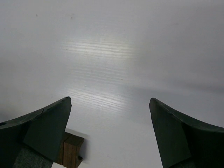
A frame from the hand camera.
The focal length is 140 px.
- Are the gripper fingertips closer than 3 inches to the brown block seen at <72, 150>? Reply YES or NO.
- NO
